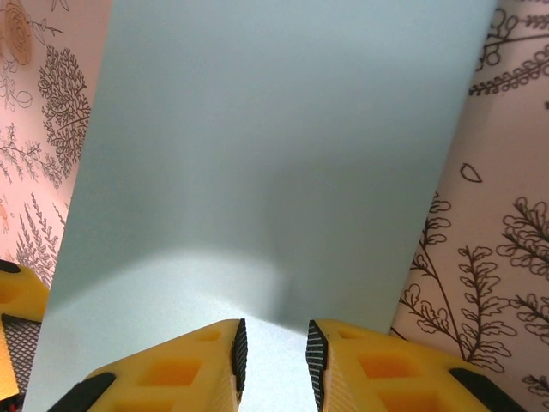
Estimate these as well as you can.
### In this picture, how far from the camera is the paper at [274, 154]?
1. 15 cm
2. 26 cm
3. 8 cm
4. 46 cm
3.

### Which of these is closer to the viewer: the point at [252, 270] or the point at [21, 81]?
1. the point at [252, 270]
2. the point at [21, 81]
1.

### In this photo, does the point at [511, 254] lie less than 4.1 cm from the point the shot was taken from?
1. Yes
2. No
2.

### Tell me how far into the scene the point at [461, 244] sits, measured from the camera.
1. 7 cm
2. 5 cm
1.

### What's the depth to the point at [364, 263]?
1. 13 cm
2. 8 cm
2.

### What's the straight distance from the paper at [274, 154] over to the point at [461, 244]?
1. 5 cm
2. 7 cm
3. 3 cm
1.

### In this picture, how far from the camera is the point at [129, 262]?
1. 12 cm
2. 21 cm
1.

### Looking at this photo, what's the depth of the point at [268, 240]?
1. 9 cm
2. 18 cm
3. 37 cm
1.

